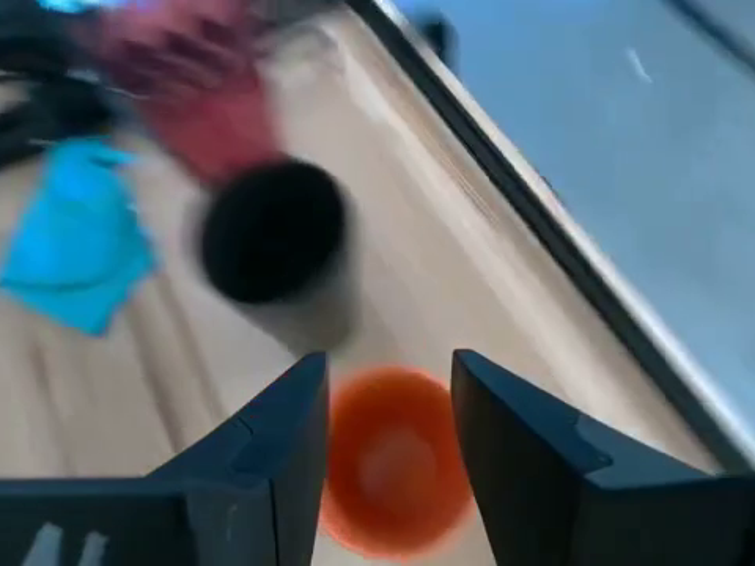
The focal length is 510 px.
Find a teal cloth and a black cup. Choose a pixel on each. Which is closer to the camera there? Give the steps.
Teal cloth: at (81, 258), depth ≈ 54.8 cm
Black cup: at (283, 194), depth ≈ 31.4 cm
Depths: 31.4 < 54.8
Closer: black cup
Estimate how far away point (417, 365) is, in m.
0.483
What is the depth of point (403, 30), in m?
0.618
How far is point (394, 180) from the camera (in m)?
0.559
